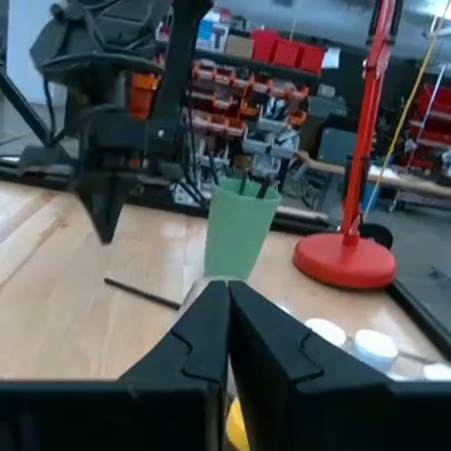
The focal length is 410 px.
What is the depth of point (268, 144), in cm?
220.4
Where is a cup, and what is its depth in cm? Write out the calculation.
Pixel: (241, 213)
Opposite edges: (208, 226), (267, 232)
Size in pixels = sqrt((267 - 208)**2 + (232 - 226)**2) = 59 px
Physical size ~ 7.2 cm
Distance = focal length * physical size / size in pixels = 410 * 7.2 / 59 = 50.0 cm
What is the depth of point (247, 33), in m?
2.093
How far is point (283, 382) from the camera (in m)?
0.062
